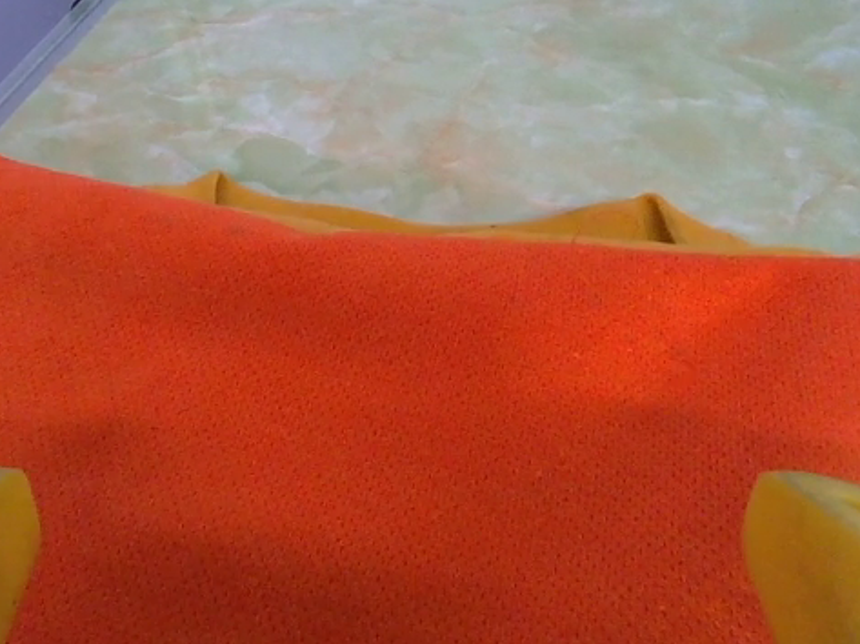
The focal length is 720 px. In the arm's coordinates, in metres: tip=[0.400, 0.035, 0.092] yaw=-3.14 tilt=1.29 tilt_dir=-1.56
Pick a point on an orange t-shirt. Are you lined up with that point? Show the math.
Orange t-shirt: at (346, 406)
Where the gripper would land if it went straight down: (393, 536)
Offset right in the picture: about -0.009 m
Offset up in the picture: about 0.023 m
Picture right, in the arm's axes = (cos(yaw), sin(yaw)) = (cos(-3.14), sin(-3.14)) = (-1.000, -0.002)
Picture up, in the arm's axes = (-sin(yaw), cos(yaw)) = (0.002, -1.000)
Move = offset right * picture right + offset up * picture up = -0.009 * (-1.000, -0.002) + 0.023 * (0.002, -1.000) = (0.009, -0.023) m
Goal = tip + move = (0.400, 0.035) + (0.009, -0.023) = (0.409, 0.012) m
Length of the move = sqrt(0.009^2 + (-0.023)^2) = 0.025 m
Lined up (within 0.02 m)? 0.025 >= 0.02, so no
